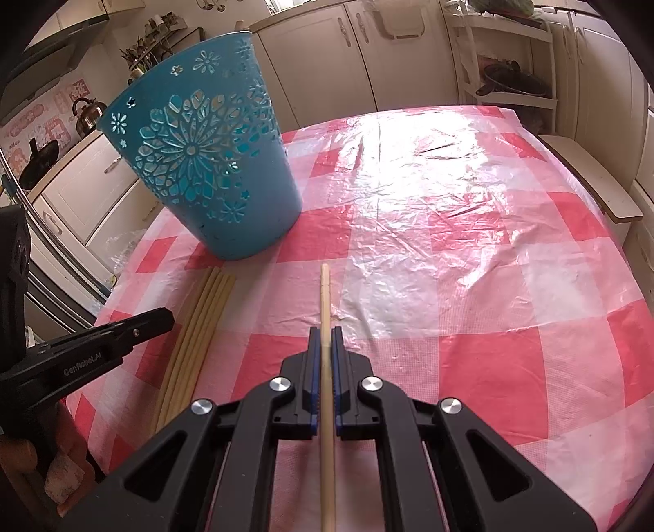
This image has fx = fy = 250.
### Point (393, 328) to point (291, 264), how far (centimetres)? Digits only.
8.8

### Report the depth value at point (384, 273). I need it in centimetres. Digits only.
14.9

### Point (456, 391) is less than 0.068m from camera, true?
Nope

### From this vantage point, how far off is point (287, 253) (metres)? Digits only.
0.188

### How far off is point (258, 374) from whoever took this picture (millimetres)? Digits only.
131

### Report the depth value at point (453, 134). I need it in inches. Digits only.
8.8

